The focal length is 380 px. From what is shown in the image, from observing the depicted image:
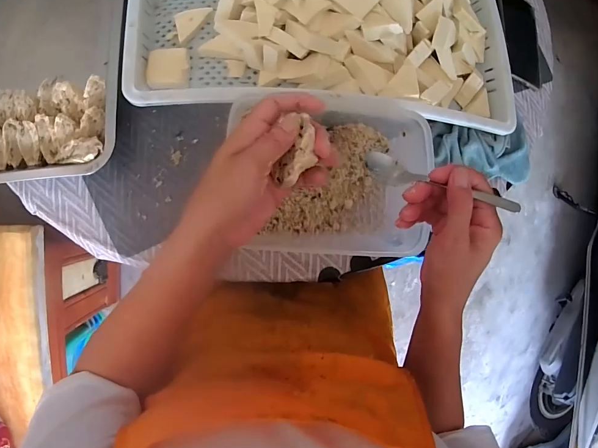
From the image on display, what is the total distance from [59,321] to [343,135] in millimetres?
622

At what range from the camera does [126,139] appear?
389 millimetres

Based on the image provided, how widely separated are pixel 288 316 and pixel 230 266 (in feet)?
0.286

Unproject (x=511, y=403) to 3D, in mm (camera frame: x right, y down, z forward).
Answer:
(916, 667, 1234)

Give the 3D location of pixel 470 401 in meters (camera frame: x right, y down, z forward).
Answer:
(0.704, 0.642, 1.238)

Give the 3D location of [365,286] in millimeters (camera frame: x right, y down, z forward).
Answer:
(93, 82, 506)

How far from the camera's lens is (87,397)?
0.803ft

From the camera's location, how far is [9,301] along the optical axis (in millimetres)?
495

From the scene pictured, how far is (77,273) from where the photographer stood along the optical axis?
760 millimetres

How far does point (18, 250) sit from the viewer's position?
49.5 centimetres

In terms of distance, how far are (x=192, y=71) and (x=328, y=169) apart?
189 millimetres

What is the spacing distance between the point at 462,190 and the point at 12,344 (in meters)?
0.704

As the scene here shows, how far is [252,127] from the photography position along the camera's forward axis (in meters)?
0.284

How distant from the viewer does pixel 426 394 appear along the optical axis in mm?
343

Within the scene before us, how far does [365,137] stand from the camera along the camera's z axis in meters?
0.407

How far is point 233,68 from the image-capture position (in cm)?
39.9
